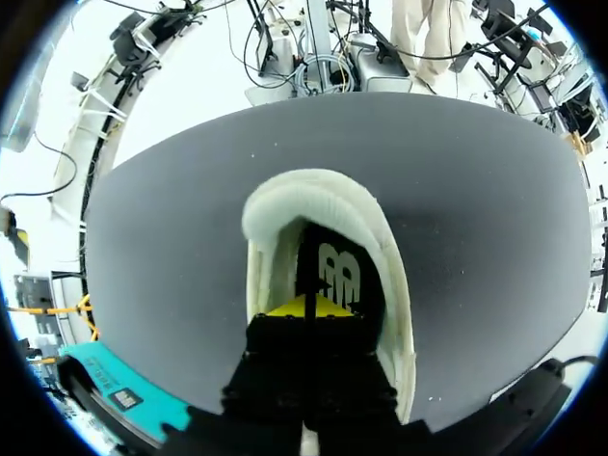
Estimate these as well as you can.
nearest pick (point (233, 283), point (202, 126))	Point (233, 283)
point (372, 149) camera range	17.2 cm
point (233, 283) to point (420, 312) straight line	17.6 cm
point (151, 331) depth value	20.0 cm
point (199, 76) depth value	128.6 cm
point (420, 312) depth estimate	14.8 cm
range to point (206, 178)	20.1 cm
real distance point (372, 149) to point (151, 331)	35.9 cm
